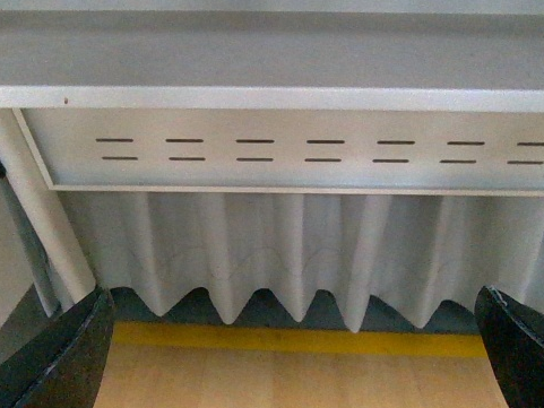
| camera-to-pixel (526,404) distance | 3 in. |
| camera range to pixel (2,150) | 20 in. |
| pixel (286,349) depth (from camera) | 33 in. |
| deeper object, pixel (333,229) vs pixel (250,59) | Pixel (333,229). |
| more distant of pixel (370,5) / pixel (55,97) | Pixel (370,5). |
